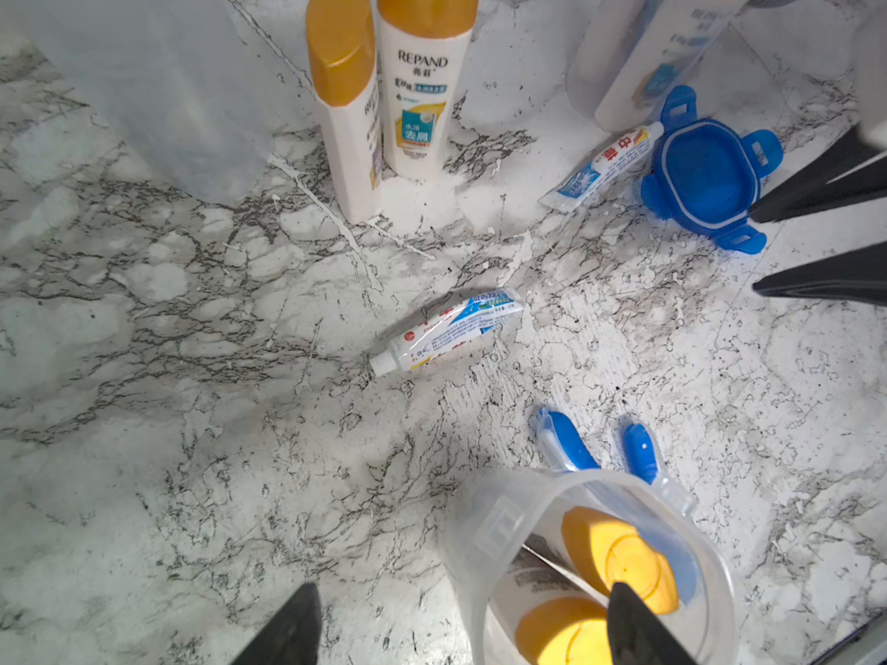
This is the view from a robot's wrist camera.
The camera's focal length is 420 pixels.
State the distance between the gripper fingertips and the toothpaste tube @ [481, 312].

17.5cm.

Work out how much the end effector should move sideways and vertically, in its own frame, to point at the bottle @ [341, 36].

Left 4.1cm; up 12.0cm.

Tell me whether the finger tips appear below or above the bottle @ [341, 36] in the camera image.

Below.

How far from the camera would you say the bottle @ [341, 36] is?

15.0cm.

